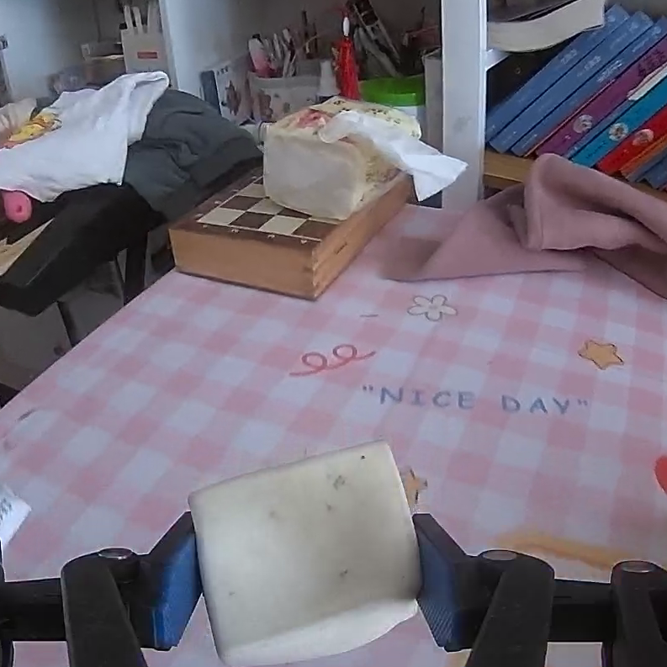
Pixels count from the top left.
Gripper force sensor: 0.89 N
(1) At what distance from the camera does the wooden chess box located at 283,240 appear? Use a full sentence.
Solution: The distance from the camera to the wooden chess box located at 283,240 is 20.1 inches.
(2) Set the gripper width for the dirty white eraser block located at 309,563: how wide is it? Use a full sentence.
Solution: The span of the dirty white eraser block located at 309,563 from edge to edge is 1.8 inches.
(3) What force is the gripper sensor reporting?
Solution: 0.89 N
(4) What's the straight distance from the wooden chess box located at 283,240 over to the dirty white eraser block located at 309,563? Use a full sentence.
Solution: A string stretched from the wooden chess box located at 283,240 to the dirty white eraser block located at 309,563 would measure 16.3 inches.
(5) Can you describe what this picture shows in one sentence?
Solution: A gripper holds a white block with dark specks over a pink checkered tabletop, with a chessboard box, a tissue pack, a pink cloth and shelves of books behind it.
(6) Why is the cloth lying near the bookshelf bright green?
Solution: It isn't green; it's dusty pink.
(7) How far is the object located at 52,251 from me, looking through this camera? Use a full sentence.
Solution: The z-distance from the camera to the object located at 52,251 is 24.1 inches.
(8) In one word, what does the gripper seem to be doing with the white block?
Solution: Holding
